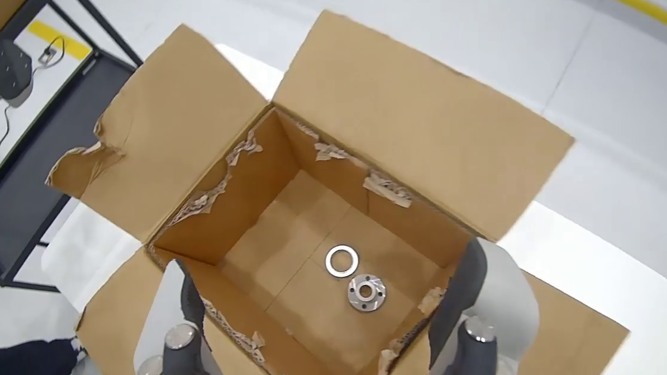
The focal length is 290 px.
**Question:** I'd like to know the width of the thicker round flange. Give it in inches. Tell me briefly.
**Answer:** Side to side, the width of the thicker round flange is about 2.2 inches.

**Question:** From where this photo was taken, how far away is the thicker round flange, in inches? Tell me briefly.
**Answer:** The camera is separated from the thicker round flange by 16.8 inches.

